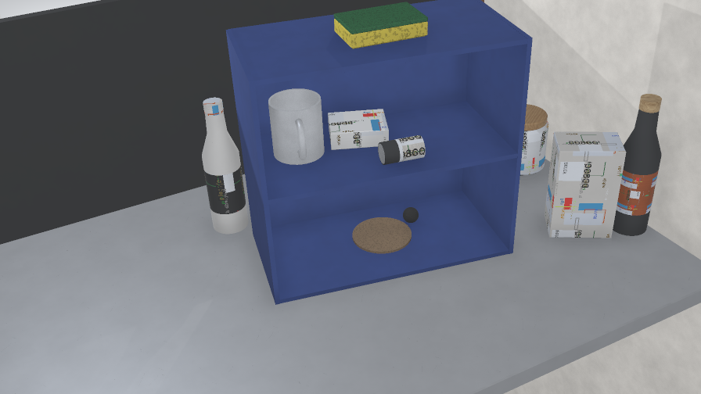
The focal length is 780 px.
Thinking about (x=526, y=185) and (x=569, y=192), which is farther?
(x=526, y=185)

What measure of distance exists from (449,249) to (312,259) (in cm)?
21.8

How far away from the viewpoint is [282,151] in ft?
3.682

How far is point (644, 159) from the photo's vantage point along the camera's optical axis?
1.180 metres

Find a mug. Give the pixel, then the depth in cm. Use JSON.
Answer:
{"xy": [296, 126], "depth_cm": 107.4}

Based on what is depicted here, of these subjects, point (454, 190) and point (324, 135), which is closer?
point (324, 135)

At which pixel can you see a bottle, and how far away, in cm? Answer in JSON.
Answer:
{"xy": [639, 170], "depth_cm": 119.0}

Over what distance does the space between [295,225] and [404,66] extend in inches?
12.68

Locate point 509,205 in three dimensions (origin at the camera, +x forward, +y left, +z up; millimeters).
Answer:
(1190, -244, -13)

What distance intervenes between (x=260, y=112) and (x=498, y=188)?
0.390 m

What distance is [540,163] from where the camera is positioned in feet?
4.644

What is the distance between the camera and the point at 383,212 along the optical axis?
132.9 centimetres

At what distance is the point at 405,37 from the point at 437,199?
1.272 feet

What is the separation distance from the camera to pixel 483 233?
126.6 centimetres

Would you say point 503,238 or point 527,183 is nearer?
point 503,238

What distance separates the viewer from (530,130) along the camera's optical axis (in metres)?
1.372

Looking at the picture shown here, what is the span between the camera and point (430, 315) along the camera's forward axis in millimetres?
1114

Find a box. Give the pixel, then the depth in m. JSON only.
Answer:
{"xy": [357, 129], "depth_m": 1.153}

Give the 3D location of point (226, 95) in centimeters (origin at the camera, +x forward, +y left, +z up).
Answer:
(150.8, 24.1, 19.7)

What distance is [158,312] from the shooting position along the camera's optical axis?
114.3 cm
